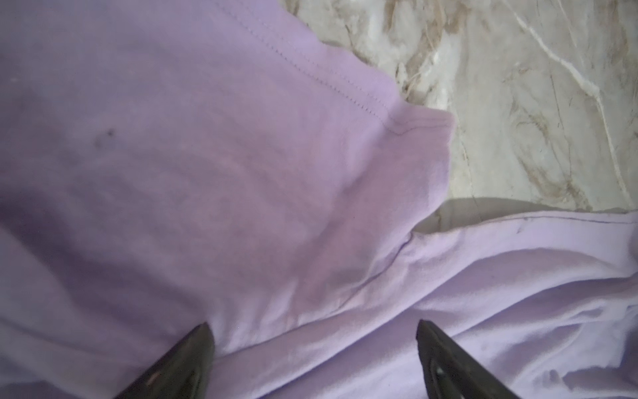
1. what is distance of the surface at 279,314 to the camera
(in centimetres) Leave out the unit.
10.6
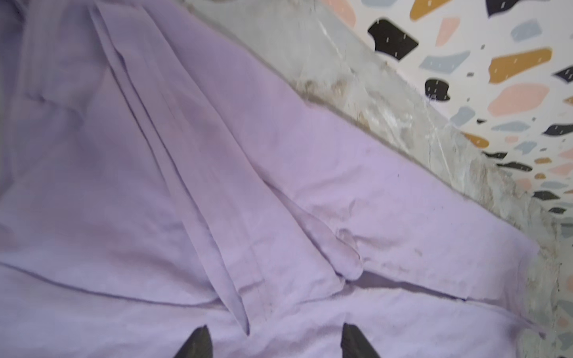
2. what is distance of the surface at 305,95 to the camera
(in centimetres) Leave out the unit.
22.1
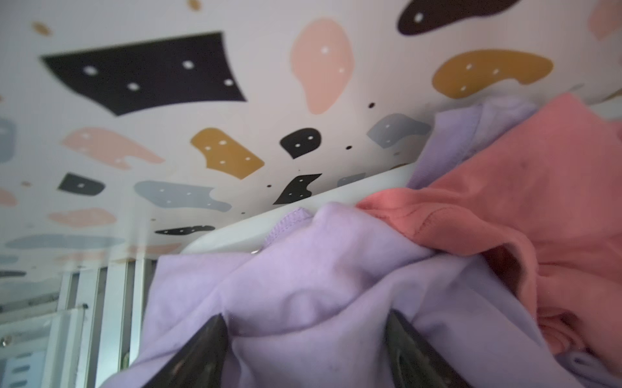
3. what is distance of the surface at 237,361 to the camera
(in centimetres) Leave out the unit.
8.5
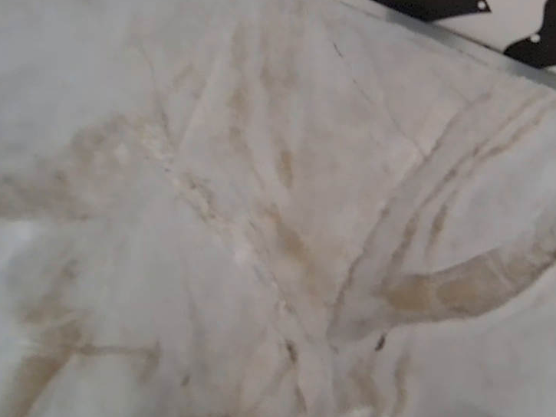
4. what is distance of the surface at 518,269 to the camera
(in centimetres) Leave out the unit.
11.1
